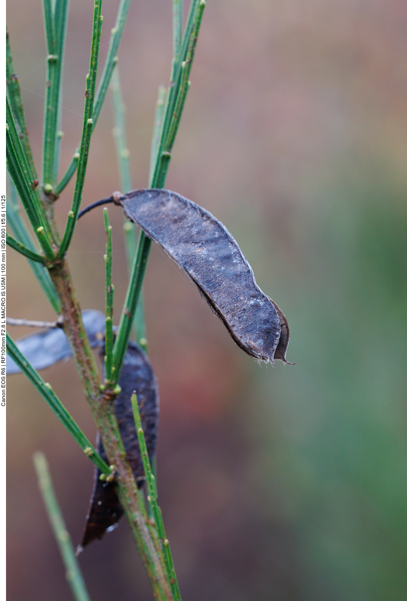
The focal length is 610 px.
<question>Range to the dried seed pod at [123, 410], in inches?</question>
<answer>Maybe 4.1 inches.</answer>
<question>Compute the norm of the vector from the surface at [203, 258] to the dried seed pod at [123, 410]. [inches]</question>
<answer>1.4 inches</answer>
<question>Find the distance between the surface at [203, 258] and the camera. [inches]</question>
<answer>Close to 3.3 inches.</answer>
<question>Depth reading at the surface at [52, 336], in inches?</question>
<answer>4.5 inches, roughly.</answer>
<question>If I drew a straight line from the surface at [124, 410] to the surface at [52, 336], how long would it be, in inches?</question>
<answer>Approximately 0.8 inches.</answer>
<question>the depth at the surface at [124, 410], in inches?</question>
<answer>4.1 inches or so.</answer>
<question>Work out how far the surface at [109, 475] is from the camera's viewpoint. [inches]</question>
<answer>3.9 inches or so.</answer>
